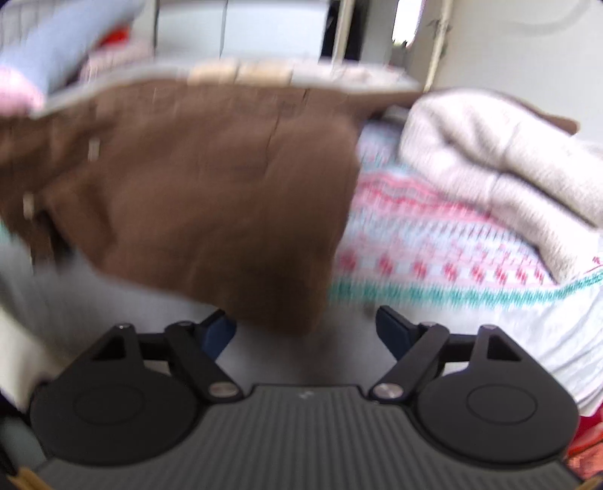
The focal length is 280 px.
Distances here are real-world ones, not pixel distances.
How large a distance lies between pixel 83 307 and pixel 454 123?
36.2 centimetres

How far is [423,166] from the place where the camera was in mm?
300

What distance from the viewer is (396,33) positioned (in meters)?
3.04

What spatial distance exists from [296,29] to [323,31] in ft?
0.72

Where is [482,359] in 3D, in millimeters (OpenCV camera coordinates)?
(52, 33, 65)

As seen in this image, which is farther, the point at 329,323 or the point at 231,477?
the point at 329,323

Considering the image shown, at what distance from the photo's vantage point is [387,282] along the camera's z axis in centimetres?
18.8

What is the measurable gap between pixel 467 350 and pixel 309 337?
0.09m

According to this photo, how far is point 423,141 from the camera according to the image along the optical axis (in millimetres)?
289

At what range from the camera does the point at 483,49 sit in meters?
1.15

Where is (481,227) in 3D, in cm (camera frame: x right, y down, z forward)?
(18.7, -1.9, 25.3)

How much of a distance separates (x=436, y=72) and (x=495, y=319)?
7.617ft

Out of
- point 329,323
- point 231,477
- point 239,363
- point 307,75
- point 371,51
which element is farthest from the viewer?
point 371,51

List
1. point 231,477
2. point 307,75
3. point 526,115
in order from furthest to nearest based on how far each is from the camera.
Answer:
point 307,75, point 526,115, point 231,477

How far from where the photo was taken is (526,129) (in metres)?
0.19

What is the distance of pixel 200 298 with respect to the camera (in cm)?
15.5

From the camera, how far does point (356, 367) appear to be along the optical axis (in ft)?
0.47

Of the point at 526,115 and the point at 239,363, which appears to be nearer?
the point at 239,363

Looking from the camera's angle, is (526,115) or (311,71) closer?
(526,115)

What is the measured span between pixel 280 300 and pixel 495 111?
27.7 cm

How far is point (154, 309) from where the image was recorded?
151 millimetres

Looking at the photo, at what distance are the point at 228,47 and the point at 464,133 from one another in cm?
241.9

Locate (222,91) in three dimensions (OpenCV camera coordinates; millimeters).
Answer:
(-153, -290, 459)
